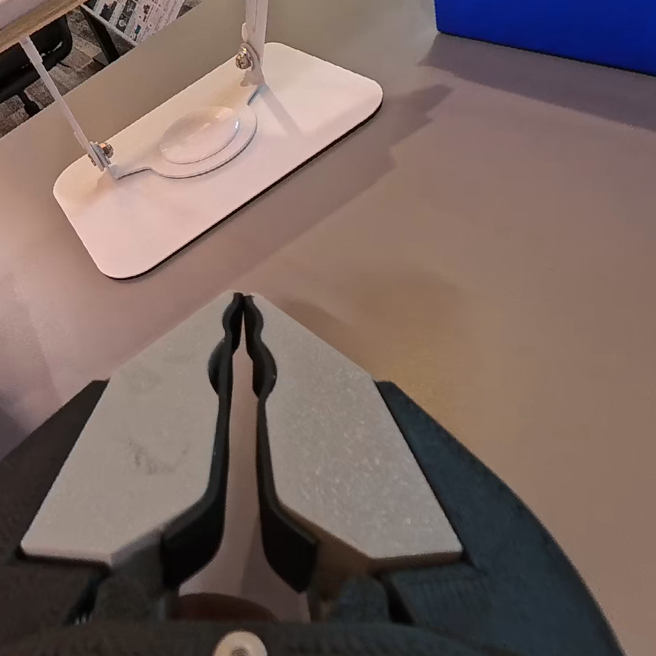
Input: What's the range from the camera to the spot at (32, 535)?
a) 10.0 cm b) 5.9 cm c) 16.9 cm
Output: b) 5.9 cm
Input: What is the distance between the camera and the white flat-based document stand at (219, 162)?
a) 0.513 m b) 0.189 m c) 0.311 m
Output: c) 0.311 m
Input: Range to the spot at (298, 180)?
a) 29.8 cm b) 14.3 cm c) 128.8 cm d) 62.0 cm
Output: a) 29.8 cm
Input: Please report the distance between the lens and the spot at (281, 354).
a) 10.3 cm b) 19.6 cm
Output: a) 10.3 cm
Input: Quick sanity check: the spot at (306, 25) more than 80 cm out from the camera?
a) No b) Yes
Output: a) No
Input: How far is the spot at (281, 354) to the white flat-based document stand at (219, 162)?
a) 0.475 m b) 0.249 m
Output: b) 0.249 m
